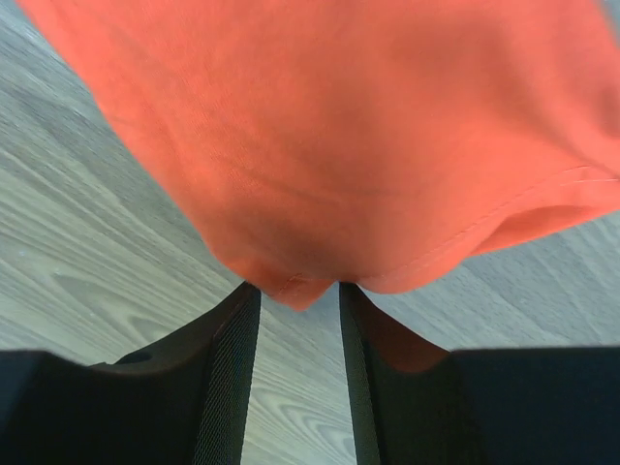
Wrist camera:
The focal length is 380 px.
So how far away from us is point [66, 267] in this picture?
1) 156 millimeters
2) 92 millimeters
1
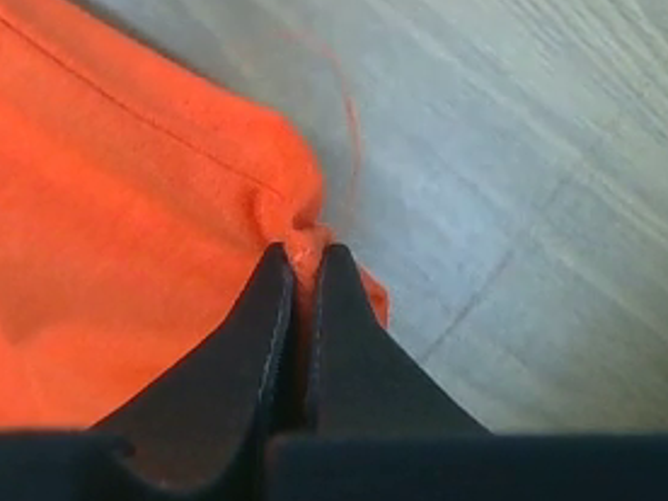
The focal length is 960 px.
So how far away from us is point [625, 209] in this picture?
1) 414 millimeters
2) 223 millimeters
2
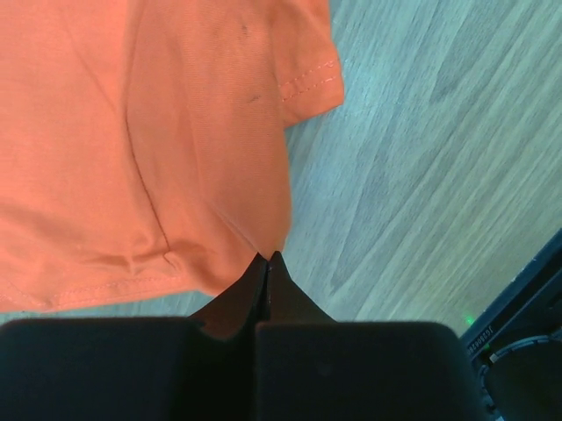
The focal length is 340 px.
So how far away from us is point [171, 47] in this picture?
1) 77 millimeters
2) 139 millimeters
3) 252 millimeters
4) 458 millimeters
2
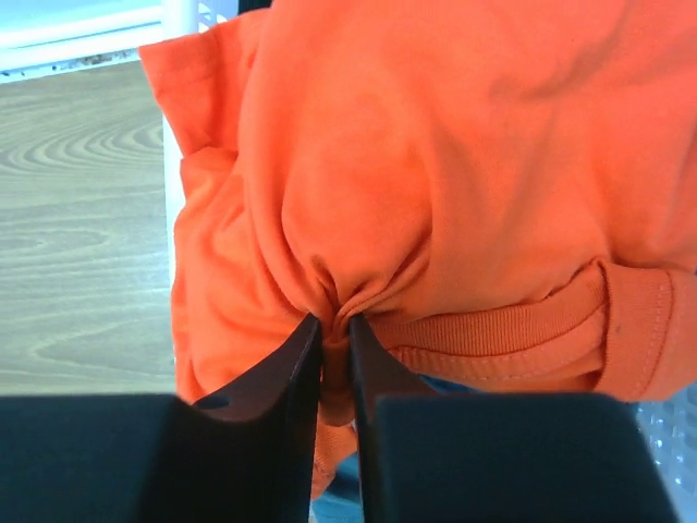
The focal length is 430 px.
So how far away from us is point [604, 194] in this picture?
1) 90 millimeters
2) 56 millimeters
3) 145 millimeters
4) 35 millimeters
3
